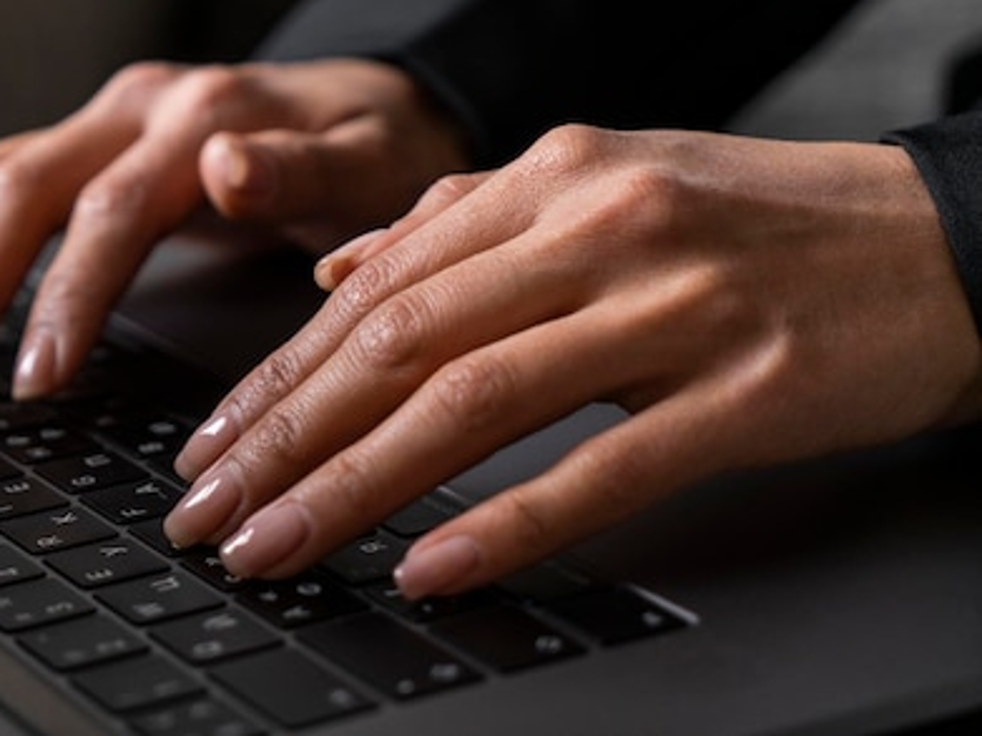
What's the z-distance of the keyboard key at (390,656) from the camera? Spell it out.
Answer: nineteen inches
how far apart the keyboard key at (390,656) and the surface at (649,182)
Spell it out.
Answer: four inches
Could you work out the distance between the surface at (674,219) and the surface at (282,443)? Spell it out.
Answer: three inches
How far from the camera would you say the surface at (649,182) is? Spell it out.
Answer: twenty-one inches
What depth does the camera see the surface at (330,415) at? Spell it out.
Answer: twenty-one inches
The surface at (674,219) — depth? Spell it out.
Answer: twenty-one inches
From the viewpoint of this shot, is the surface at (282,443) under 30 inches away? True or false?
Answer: true
